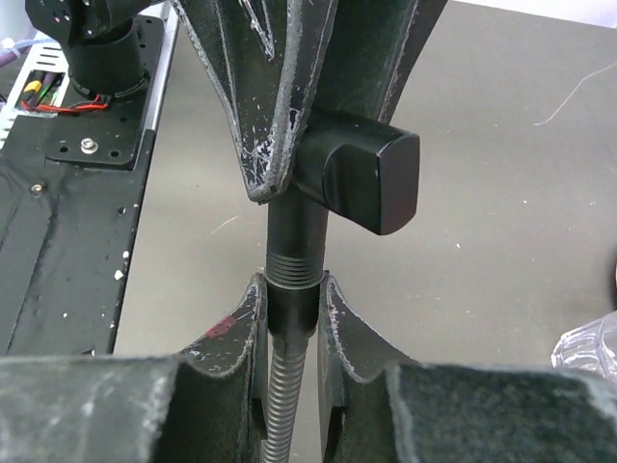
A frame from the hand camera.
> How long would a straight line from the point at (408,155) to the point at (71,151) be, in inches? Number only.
12.9
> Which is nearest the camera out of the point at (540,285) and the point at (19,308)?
point at (19,308)
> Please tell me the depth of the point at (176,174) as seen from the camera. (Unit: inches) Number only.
13.2
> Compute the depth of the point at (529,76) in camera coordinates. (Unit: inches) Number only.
19.7
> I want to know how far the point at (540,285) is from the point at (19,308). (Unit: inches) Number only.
16.8
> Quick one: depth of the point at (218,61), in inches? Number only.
4.2
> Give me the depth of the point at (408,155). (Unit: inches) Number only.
3.3
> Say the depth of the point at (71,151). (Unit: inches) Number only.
12.5
